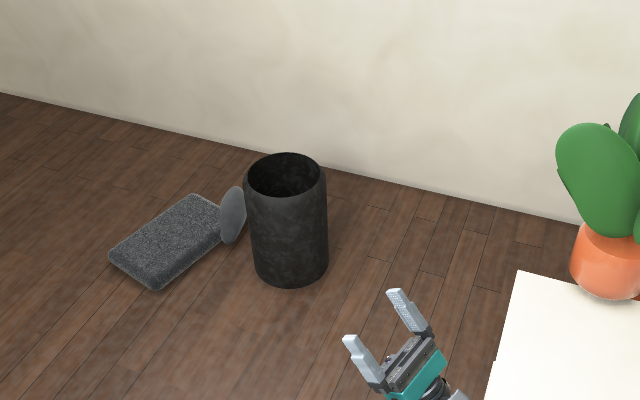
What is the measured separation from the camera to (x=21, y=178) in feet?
10.808

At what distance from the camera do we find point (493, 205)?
9.819 ft

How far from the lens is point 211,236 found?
2789mm

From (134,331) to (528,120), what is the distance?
1892 millimetres

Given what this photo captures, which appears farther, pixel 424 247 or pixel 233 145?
pixel 233 145

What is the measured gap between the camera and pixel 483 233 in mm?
2847

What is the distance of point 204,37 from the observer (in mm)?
3061

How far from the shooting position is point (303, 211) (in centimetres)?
236.0

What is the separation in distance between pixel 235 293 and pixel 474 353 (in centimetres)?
101.8

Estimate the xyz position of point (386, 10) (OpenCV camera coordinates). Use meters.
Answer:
(0.283, -0.807, 2.583)

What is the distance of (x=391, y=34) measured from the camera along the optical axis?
2.642 m

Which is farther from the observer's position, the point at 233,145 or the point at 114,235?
the point at 233,145

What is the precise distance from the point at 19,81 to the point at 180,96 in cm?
125.3

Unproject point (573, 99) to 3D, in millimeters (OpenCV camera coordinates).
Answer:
(1044, -414, 2498)

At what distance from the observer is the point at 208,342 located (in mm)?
2428

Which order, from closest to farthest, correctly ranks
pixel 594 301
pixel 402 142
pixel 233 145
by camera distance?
pixel 594 301 < pixel 402 142 < pixel 233 145

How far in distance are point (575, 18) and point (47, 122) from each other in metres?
3.002

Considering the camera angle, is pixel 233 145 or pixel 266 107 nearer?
pixel 266 107

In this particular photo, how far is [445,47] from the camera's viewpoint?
258.0cm

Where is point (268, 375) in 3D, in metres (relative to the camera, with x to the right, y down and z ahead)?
(-0.196, 0.666, 2.303)

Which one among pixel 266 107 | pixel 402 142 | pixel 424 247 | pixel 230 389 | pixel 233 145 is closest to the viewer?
pixel 230 389

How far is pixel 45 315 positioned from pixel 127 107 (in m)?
1.481

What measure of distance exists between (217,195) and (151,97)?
79.9 centimetres
